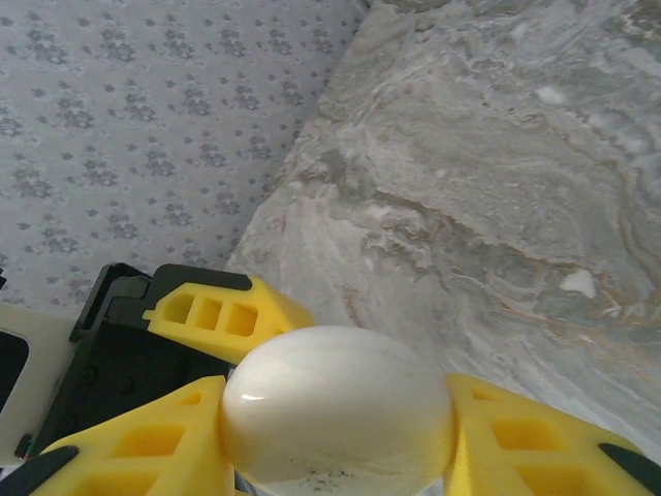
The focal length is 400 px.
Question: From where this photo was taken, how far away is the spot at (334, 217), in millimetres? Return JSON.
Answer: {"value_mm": 503}

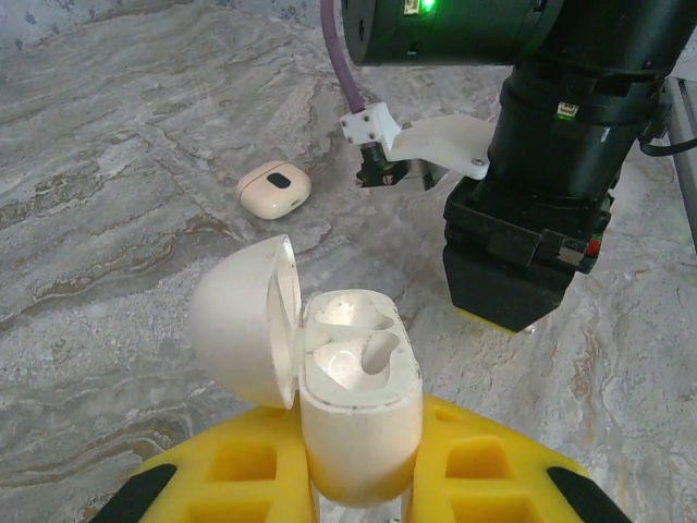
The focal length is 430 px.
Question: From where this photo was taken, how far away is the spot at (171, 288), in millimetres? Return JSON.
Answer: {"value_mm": 276}

